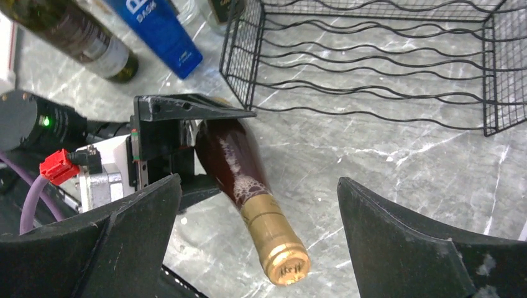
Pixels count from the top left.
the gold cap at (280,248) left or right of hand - Right
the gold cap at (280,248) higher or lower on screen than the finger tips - Lower
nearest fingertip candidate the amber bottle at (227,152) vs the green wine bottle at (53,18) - The amber bottle
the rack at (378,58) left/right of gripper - Right
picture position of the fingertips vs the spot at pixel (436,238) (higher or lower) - Higher
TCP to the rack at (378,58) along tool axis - 0.320 m
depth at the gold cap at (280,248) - 0.160 m
